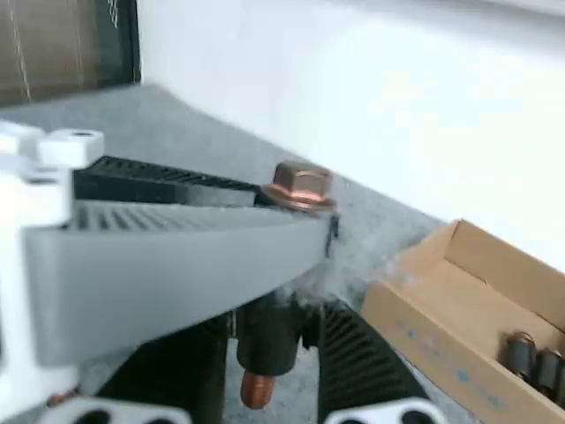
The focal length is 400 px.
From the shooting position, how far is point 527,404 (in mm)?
247

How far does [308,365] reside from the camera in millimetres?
298

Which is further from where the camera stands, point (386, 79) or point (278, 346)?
point (386, 79)

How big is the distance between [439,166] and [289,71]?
0.252 meters

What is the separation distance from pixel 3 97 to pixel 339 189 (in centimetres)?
61.1

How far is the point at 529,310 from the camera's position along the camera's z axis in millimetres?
383

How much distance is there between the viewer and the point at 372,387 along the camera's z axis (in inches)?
3.27

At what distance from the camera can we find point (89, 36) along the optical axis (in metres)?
0.743

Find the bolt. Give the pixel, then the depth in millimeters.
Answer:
[302, 185], 117 millimeters

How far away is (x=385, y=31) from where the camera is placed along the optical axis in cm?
46.8

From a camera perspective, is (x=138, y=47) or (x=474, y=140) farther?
(x=138, y=47)

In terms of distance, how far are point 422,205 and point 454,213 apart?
0.040 meters

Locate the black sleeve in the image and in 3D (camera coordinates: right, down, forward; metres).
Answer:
(266, 347), at (-0.007, 0.038, 0.113)

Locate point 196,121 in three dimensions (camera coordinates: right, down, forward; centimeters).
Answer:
(-16.6, -15.8, 69.1)

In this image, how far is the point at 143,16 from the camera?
29.38 inches

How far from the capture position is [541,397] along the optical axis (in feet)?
0.803

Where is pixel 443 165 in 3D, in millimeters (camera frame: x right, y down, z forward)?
(180, -56, 474)

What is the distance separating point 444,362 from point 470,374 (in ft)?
0.062

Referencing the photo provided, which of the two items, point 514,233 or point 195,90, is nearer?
point 514,233
